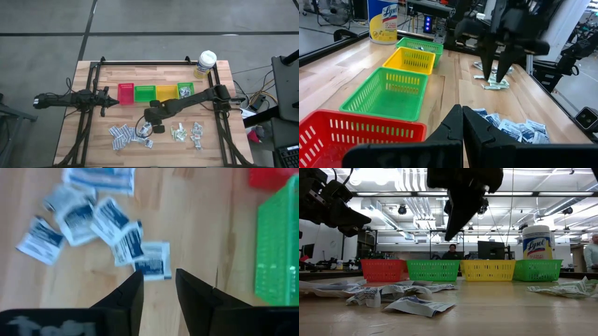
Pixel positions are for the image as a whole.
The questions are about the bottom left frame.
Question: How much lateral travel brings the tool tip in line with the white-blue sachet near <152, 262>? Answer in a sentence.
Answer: Seen from the wrist camera, the white-blue sachet near <152, 262> is offset from the fingertips by 0.7 cm left.

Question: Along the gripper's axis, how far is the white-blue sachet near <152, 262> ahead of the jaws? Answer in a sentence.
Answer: The white-blue sachet near <152, 262> lies ahead of the gripper tips, along the gripper axis, by 8.5 cm.

